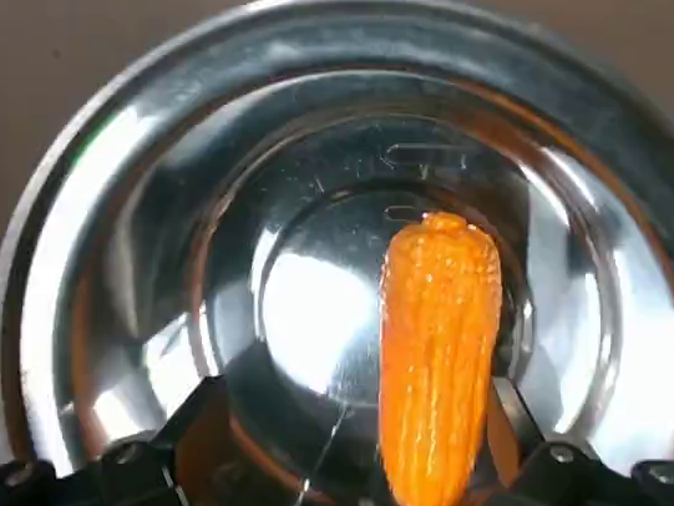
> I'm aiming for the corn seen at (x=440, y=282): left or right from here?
right
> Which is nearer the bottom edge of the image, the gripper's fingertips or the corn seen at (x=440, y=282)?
the gripper's fingertips
